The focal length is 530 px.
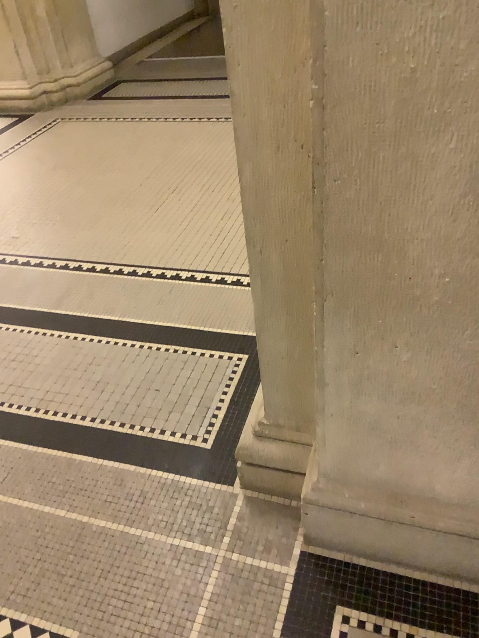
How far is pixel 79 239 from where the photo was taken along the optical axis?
3.08 m

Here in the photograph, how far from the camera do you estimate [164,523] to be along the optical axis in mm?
1590

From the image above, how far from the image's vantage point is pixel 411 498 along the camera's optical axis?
1269 mm

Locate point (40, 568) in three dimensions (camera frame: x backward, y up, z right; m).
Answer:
(-1.52, -0.73, -0.57)

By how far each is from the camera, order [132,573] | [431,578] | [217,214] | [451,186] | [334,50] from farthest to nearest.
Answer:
1. [217,214]
2. [132,573]
3. [431,578]
4. [451,186]
5. [334,50]

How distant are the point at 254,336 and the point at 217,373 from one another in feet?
2.15

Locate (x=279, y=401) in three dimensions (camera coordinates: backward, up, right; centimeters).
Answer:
(-145, -24, 11)

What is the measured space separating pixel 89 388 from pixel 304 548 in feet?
3.39

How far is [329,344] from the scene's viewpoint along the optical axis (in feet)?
3.48

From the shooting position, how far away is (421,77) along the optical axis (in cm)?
72

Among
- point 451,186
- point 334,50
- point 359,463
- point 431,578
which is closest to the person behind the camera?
point 334,50

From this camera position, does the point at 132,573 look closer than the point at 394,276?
No

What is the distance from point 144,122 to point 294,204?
4.05 m

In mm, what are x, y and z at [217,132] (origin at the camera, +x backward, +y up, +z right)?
(-4312, 1466, -173)

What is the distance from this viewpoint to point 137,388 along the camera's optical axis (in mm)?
2055

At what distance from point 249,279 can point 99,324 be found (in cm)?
132

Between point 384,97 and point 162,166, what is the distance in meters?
3.24

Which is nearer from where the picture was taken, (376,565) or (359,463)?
(359,463)

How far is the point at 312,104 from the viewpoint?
0.78 m

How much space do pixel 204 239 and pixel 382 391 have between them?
6.42 feet

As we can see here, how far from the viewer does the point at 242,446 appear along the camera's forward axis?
155cm

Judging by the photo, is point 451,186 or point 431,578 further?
point 431,578

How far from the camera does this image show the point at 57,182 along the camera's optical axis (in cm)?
382
